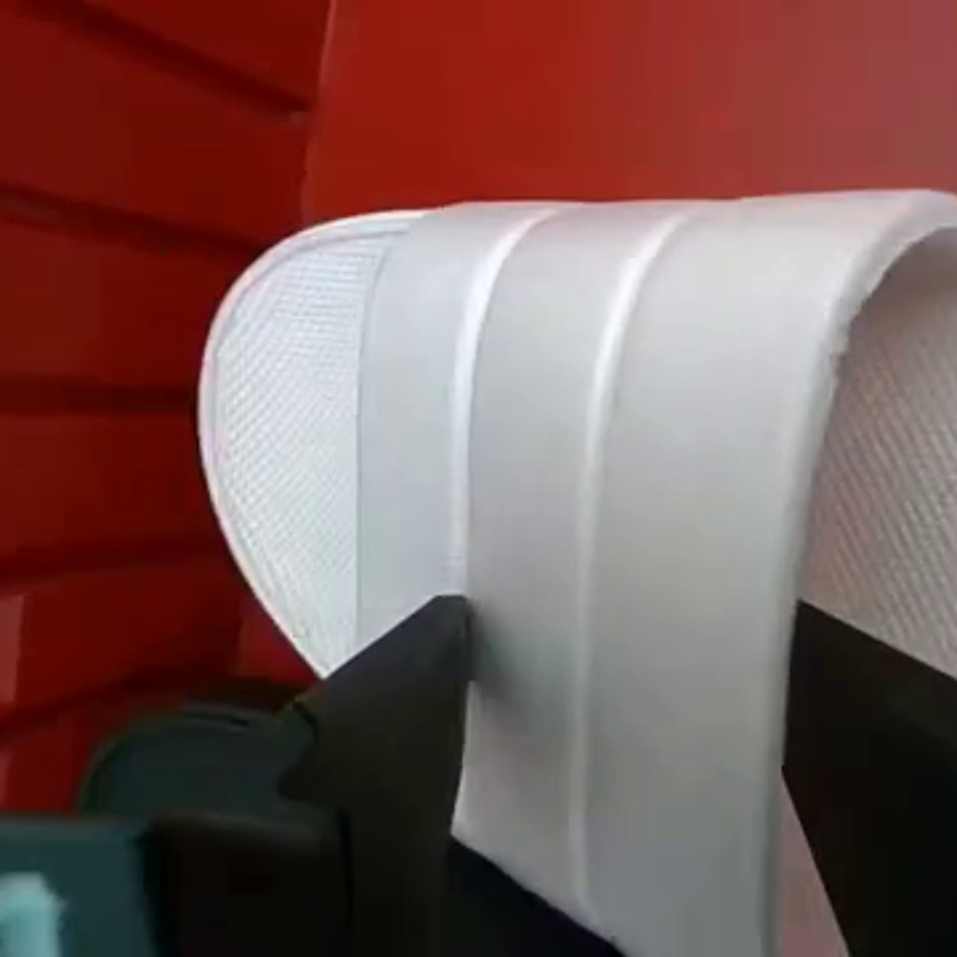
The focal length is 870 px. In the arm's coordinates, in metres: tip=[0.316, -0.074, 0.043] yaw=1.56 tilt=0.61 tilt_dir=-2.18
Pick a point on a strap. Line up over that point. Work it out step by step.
Strap: pixel (554, 663)
Going straight down, the gripper lands at: (613, 635)
Error right in the image: about -0.006 m
Error up in the image: about -0.003 m
Image right, in the arm's axes = (cos(yaw), sin(yaw)) = (cos(1.56), sin(1.56)) = (0.011, 1.000)
Image up, in the arm's axes = (-sin(yaw), cos(yaw)) = (-1.000, 0.011)
Move = error right * image right + error up * image up = -0.006 * (0.011, 1.000) + (-0.003) * (-1.000, 0.011) = (0.003, -0.006) m
Target = tip + move = (0.316, -0.074) + (0.003, -0.006) = (0.319, -0.080) m
Length of the move = sqrt(0.003^2 + (-0.006)^2) = 0.007 m
Lined up already (within 0.02 m)? 0.007 < 0.02, so yes
